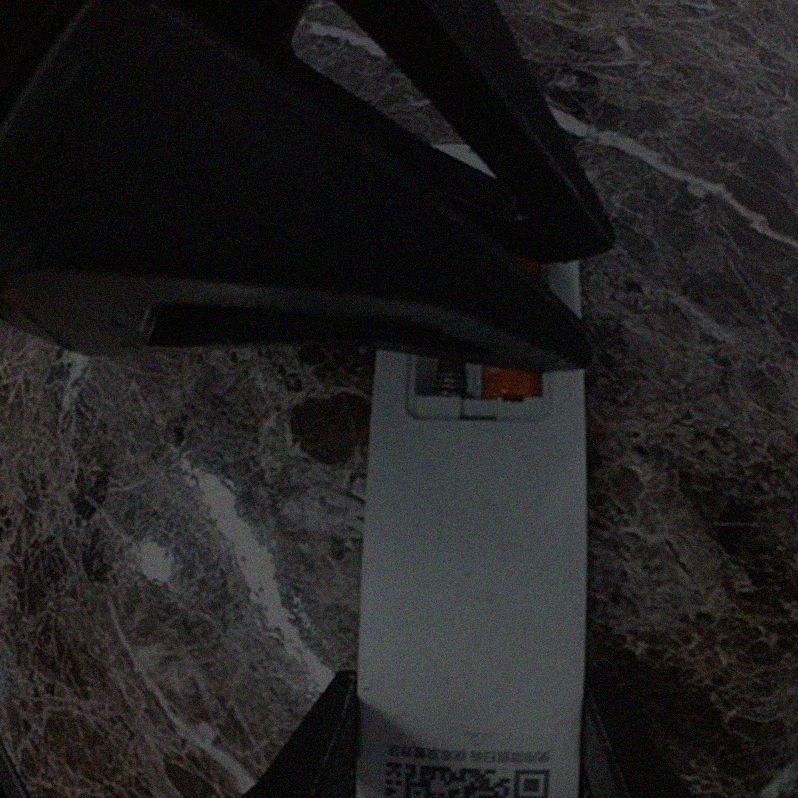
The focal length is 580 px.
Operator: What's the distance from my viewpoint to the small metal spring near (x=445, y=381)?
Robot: Roughly 0.10 m
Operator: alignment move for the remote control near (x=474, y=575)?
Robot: 0.00 m right and 0.03 m up
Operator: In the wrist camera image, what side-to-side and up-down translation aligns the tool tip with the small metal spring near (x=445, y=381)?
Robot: 0.00 m left and 0.05 m up
